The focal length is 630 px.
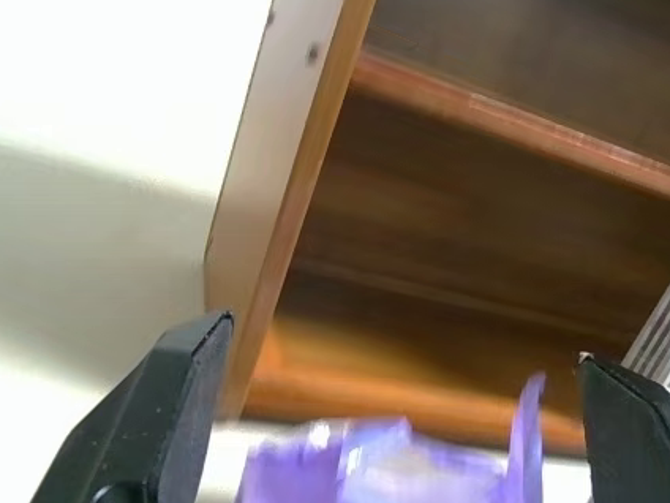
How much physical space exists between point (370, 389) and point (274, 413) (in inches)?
1.87

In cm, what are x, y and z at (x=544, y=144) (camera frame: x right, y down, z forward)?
(8.7, -4.4, 25.7)

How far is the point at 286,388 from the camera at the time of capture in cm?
27.7

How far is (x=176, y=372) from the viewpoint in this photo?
8.4 centimetres

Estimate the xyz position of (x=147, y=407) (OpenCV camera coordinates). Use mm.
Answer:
(-23, 20, 78)

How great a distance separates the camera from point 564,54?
16.13 inches

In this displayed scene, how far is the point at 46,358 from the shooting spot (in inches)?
10.77

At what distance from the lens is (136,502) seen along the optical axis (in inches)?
2.68

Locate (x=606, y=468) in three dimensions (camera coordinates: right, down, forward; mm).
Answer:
(45, 36, 97)

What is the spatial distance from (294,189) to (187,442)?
0.485ft

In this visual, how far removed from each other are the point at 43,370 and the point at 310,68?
0.168 m

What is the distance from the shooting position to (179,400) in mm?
79

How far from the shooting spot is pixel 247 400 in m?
0.276

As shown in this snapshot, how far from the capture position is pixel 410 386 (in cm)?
30.9

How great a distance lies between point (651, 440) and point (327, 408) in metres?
0.211

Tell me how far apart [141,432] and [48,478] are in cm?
1.1

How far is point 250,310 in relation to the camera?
24.2cm
